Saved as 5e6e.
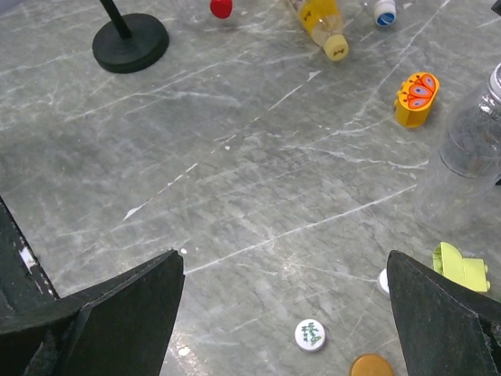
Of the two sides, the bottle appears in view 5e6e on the right.
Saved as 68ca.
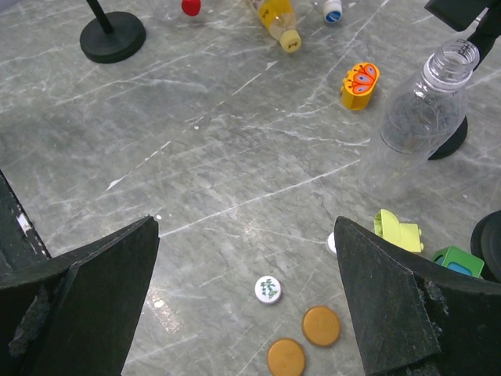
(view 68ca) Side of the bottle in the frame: right.
